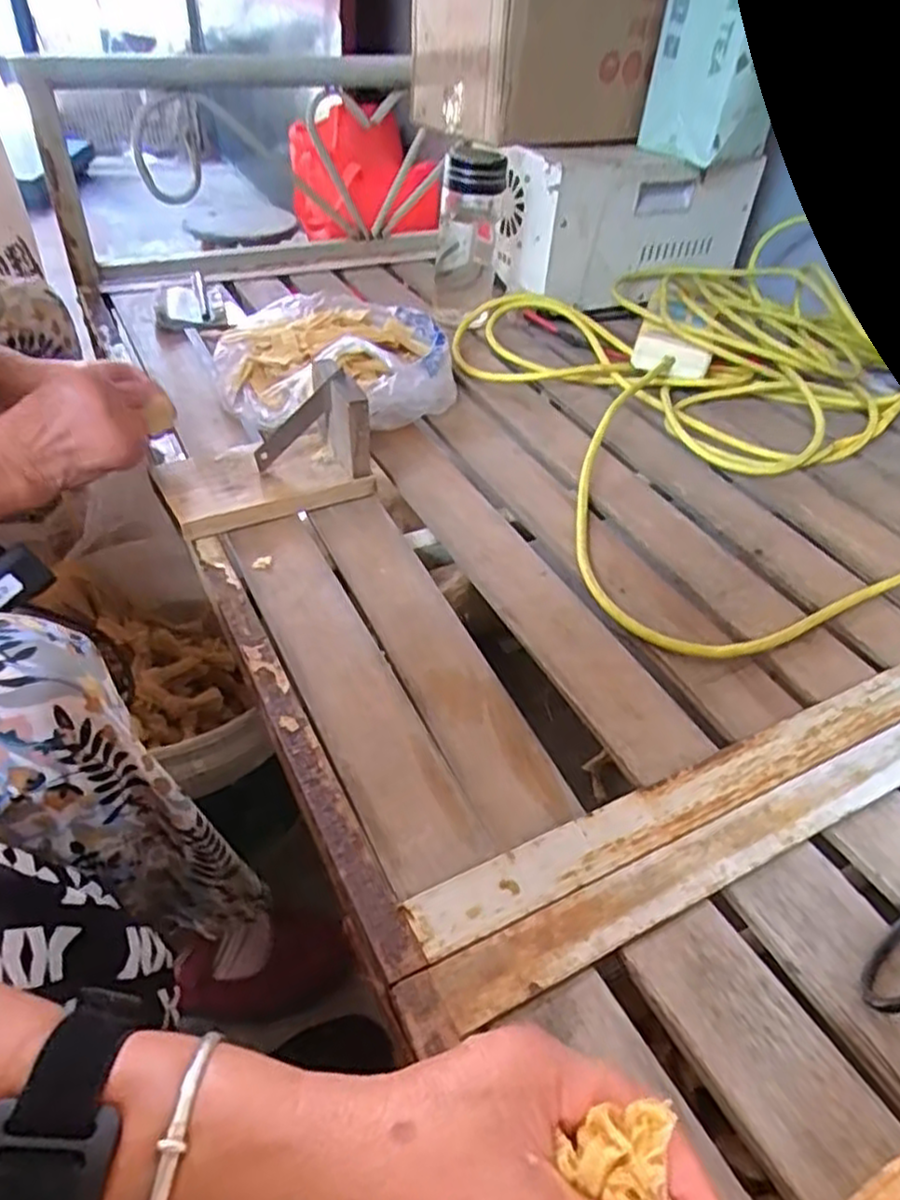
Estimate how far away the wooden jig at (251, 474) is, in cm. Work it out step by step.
Edge pixels: (154, 482), (370, 422)
Physical size ≈ 17.6 cm
Size in the image = √((370 - 154)² + (482 - 422)²) = 224 px
Focal length ≈ 740 px
Depth = focal length × physical size / size in the image = 740 × 17.6 / 224 = 58.1 cm
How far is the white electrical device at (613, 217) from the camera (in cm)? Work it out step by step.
Edge pixels: (501, 219), (743, 239)
Physical size ≈ 30.1 cm
Size in the image = √((743 - 501)² + (239 - 219)²) = 243 px
Depth = focal length × physical size / size in the image = 740 × 30.1 / 243 = 91.7 cm
